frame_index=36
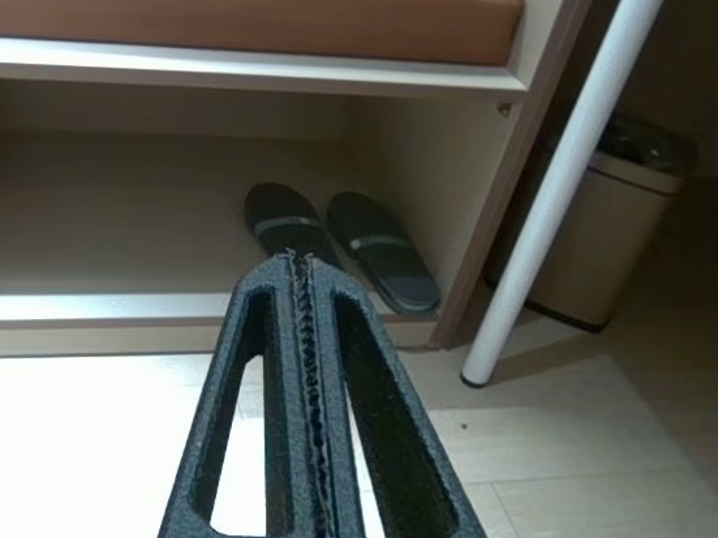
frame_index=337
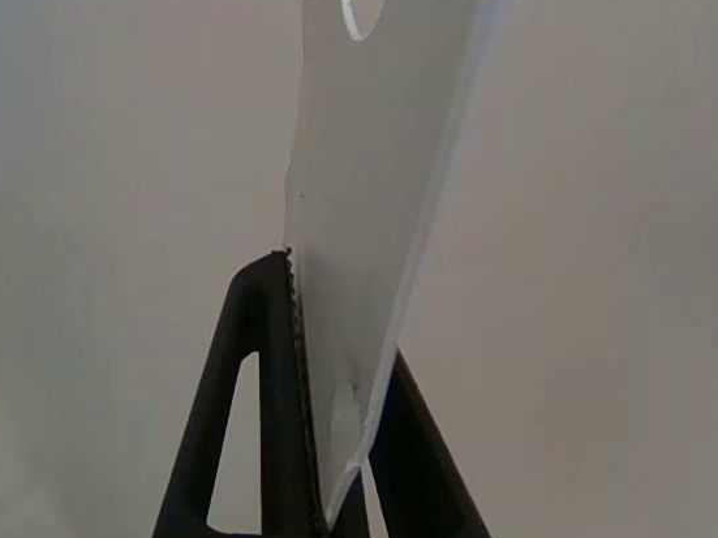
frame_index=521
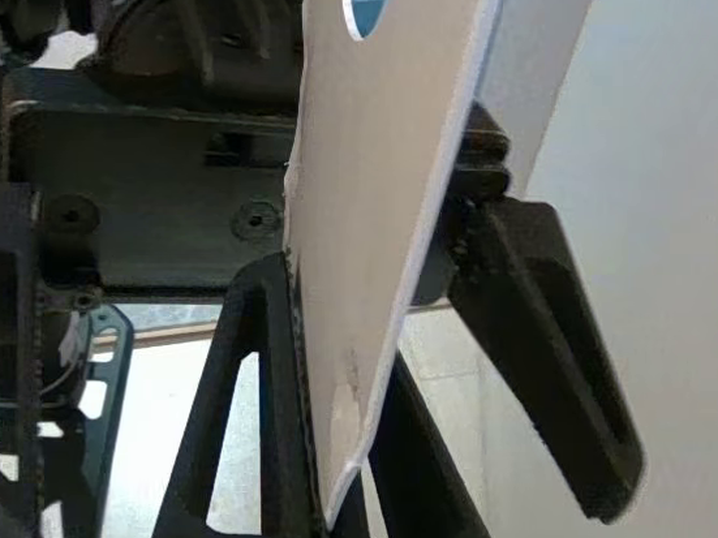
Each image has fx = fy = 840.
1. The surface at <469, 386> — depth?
1.3 m
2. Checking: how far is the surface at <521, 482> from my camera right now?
1.0 m
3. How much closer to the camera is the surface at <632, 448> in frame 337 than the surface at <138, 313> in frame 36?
0.8 m
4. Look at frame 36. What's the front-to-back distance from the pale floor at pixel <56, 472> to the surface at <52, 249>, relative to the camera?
0.2 m
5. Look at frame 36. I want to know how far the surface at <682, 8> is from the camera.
1.7 m
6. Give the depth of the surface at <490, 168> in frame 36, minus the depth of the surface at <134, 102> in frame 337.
0.6 m
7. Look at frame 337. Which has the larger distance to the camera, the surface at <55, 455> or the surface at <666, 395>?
The surface at <55, 455>
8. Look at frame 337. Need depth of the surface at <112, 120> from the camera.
0.6 m
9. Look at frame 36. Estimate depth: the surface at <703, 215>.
1.8 m
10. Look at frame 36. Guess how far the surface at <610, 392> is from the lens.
1.3 m
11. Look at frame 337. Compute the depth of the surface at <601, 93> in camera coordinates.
0.3 m
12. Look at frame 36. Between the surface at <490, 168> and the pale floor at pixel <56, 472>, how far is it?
0.7 m
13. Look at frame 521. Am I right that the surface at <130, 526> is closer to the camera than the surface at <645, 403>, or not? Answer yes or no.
No
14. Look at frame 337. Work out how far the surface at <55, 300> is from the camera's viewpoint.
0.8 m
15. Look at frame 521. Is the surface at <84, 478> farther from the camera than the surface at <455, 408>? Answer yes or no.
No
